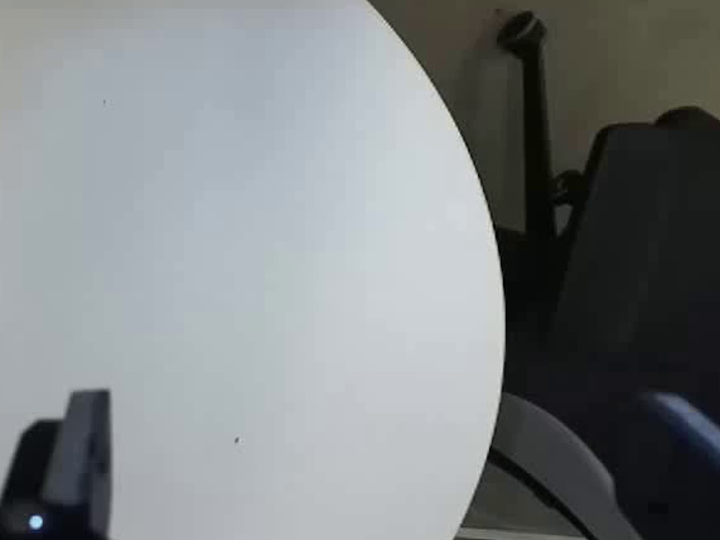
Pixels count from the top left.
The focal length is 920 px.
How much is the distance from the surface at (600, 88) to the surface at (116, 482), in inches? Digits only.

53.0

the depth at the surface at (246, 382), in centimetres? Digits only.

78.3

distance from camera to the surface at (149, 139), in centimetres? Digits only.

68.4

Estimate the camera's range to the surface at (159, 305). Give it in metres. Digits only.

0.734

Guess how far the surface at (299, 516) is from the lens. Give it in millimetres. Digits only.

850

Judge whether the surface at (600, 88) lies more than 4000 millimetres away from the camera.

No

